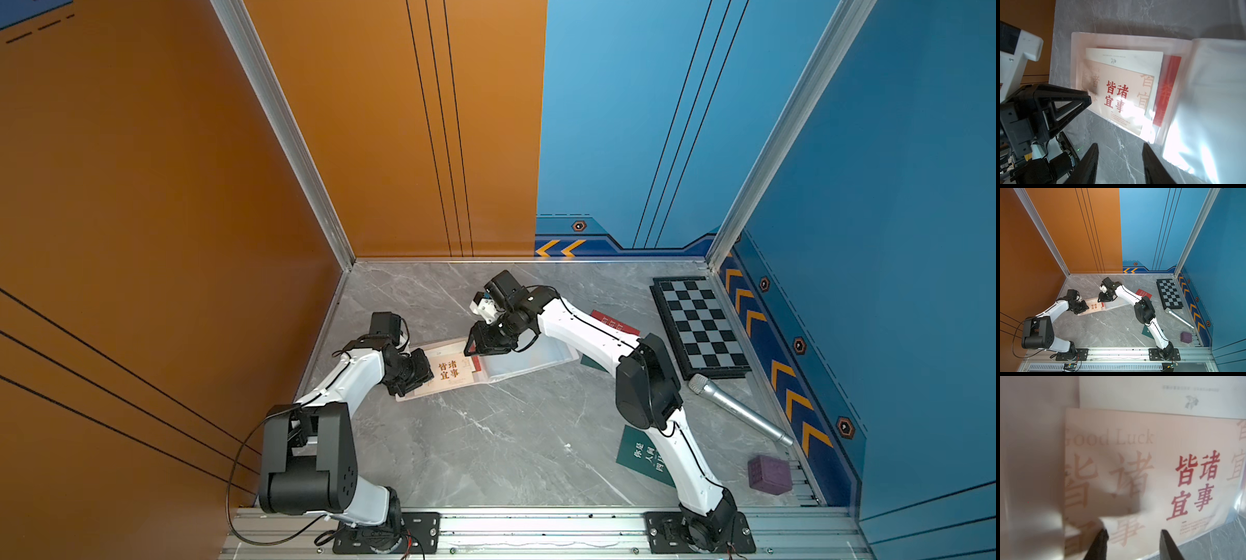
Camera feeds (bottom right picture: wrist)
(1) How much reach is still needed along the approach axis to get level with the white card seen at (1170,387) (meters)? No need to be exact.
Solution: around 0.04 m
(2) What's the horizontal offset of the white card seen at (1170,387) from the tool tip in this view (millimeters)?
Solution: 20 mm to the right
